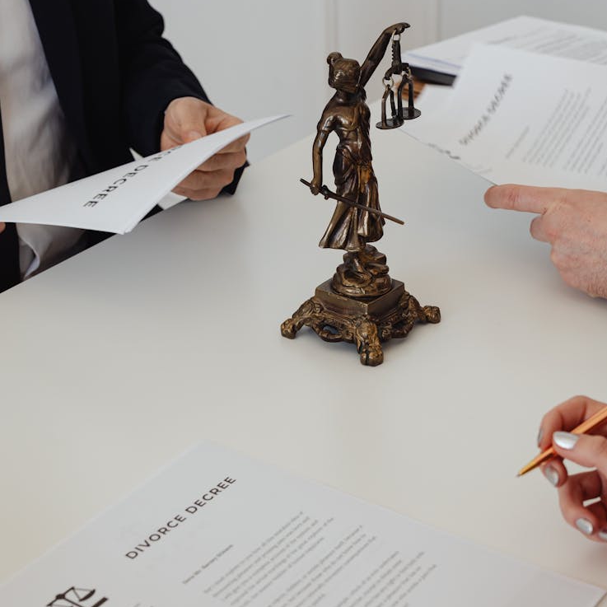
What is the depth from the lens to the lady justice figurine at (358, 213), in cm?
104.6
